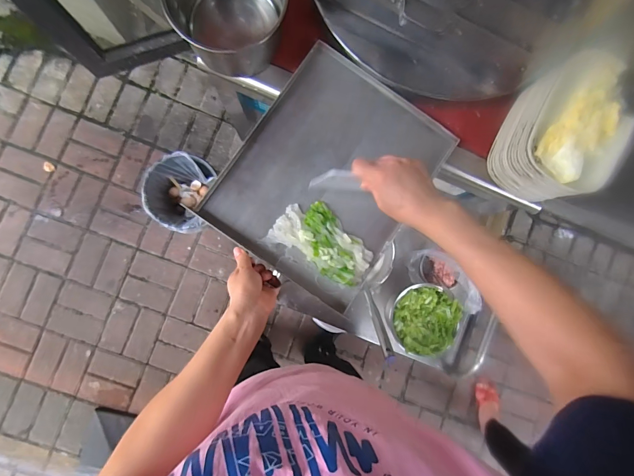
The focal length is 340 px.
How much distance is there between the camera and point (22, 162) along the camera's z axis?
1076 mm

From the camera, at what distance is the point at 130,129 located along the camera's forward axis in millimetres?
1136

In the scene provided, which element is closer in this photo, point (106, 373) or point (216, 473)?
point (216, 473)

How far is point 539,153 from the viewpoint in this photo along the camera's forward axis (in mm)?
453

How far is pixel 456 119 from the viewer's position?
0.555 m

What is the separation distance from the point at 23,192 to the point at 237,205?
1.016 meters

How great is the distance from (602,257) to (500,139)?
38.05 inches

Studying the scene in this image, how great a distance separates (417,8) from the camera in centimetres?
45.4

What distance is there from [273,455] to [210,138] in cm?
111.9

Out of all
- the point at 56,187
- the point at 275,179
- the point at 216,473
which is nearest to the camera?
the point at 216,473

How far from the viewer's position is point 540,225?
1.194 meters

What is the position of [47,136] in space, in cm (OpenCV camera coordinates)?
(-87.5, -33.0, 109.2)

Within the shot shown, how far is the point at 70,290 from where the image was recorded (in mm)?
1114

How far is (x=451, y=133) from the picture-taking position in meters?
0.539

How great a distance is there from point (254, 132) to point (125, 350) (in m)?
0.990

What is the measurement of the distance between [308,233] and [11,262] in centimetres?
113.3

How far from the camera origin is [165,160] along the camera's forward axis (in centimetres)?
95.7

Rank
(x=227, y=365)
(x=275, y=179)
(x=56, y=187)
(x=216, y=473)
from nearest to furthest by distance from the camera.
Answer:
(x=216, y=473) → (x=227, y=365) → (x=275, y=179) → (x=56, y=187)

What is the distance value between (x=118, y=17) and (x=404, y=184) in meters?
1.100

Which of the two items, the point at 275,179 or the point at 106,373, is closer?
the point at 275,179

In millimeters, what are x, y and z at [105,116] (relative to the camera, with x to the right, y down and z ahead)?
(-705, -404, 1119)

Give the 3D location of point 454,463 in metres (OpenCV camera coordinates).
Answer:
(0.100, 0.165, 0.245)

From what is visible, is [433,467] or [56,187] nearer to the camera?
[433,467]
